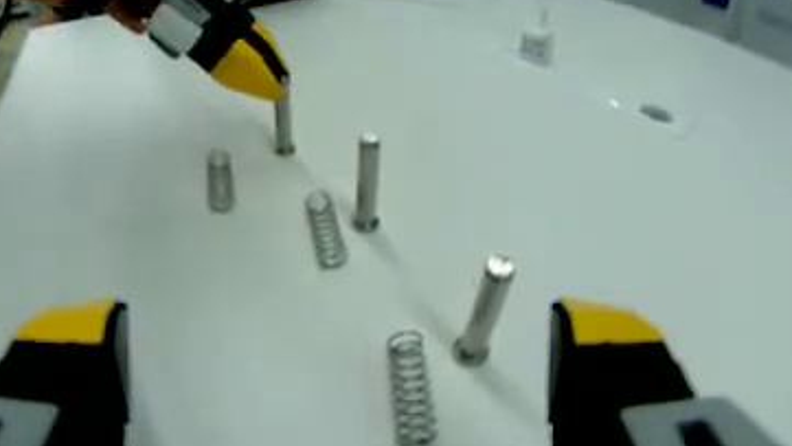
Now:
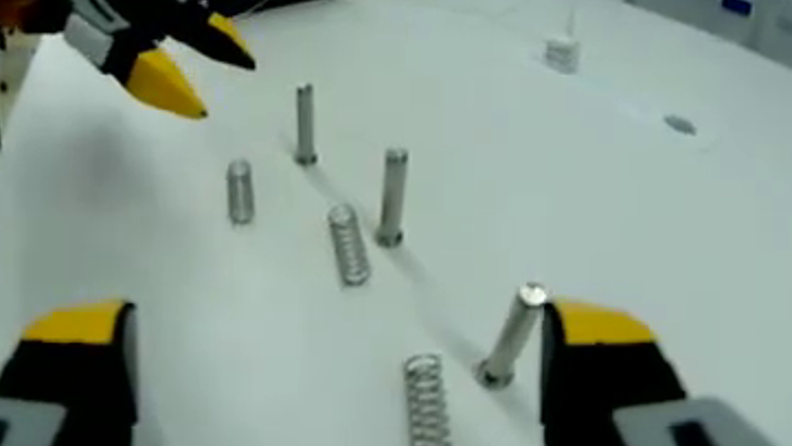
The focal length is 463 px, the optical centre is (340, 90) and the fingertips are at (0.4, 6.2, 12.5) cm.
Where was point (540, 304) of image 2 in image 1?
[510, 280]
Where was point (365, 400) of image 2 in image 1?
[345, 379]
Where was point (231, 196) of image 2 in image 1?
[211, 185]
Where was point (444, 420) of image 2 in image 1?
[428, 396]
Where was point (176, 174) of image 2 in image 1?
[158, 165]
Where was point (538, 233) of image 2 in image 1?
[511, 216]
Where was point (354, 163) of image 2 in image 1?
[330, 152]
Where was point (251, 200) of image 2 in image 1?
[230, 189]
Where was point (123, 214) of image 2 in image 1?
[108, 206]
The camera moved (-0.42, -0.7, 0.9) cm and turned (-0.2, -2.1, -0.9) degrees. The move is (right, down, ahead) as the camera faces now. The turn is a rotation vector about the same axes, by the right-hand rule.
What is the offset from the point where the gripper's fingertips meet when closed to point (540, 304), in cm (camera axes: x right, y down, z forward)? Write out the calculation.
Match in image 1: (510, 280)
Lens distortion: too large to triangulate
Estimated depth ≈ 13.9 cm
Right of the camera ≈ 7.0 cm
Down from the camera ≈ 7.5 cm
Offset = (right, down, depth) - fingertips = (7.0, 7.5, 13.9) - (0.4, 6.2, 12.5) = (6.6, 1.3, 1.4) cm
Between the fingers? no
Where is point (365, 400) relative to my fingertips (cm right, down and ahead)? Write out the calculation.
Match in image 1: (345, 379)
Lens distortion: too large to triangulate
Estimated depth ≈ 15.9 cm
Right of the camera ≈ 1.0 cm
Down from the camera ≈ 12.8 cm
Offset = (right, down, depth) - fingertips = (1.0, 12.8, 15.9) - (0.4, 6.2, 12.5) = (0.6, 6.6, 3.4) cm
Between the fingers? no
